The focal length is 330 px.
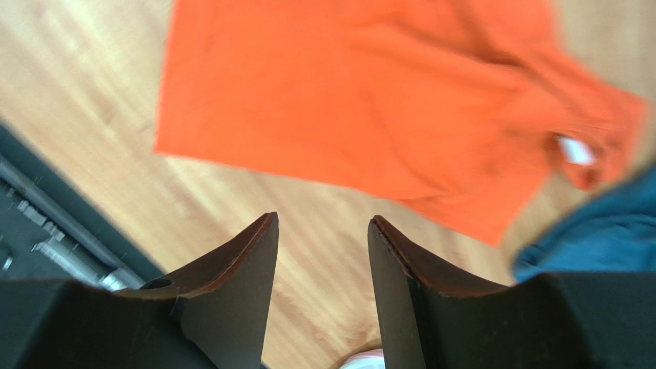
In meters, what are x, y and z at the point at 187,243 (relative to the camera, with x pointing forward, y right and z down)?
(0.301, -0.125, 0.055)

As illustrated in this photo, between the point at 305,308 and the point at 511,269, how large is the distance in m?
0.248

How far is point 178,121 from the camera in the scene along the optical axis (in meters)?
0.256

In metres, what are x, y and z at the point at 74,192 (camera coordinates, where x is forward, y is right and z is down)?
(0.265, -0.202, 0.007)

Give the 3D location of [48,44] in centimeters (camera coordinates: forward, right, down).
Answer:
(21.9, -18.4, -9.3)

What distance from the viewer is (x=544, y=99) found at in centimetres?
30.7

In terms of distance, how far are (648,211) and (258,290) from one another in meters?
0.447

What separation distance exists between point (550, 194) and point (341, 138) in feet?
0.818

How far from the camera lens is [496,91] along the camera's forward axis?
29.5cm

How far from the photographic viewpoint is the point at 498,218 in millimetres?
359

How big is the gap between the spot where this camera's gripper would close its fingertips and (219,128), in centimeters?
15.4

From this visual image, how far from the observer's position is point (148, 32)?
0.227 m

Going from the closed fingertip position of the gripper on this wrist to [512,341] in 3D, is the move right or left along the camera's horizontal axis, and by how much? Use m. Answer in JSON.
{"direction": "right", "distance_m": 0.024}

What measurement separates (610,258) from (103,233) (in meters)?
0.523

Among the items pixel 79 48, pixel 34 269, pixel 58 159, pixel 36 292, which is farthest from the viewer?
pixel 34 269

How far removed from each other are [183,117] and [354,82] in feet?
0.452

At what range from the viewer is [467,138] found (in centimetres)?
31.0

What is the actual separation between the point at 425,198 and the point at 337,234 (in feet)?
0.312

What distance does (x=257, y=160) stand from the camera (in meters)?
0.280

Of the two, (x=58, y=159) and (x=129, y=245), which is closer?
(x=58, y=159)

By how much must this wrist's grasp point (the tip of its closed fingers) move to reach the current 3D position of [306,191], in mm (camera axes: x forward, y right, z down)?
(152, -15, -9)

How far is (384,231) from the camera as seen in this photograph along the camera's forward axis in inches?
4.59

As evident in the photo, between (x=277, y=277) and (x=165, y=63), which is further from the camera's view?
(x=277, y=277)

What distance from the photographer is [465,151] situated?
315mm

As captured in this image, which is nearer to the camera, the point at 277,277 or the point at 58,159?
the point at 58,159

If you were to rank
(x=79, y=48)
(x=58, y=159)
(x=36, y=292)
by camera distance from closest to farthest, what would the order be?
(x=36, y=292) → (x=79, y=48) → (x=58, y=159)

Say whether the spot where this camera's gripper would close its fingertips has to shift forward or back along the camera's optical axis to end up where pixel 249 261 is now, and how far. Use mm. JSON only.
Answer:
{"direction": "back", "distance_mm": 53}
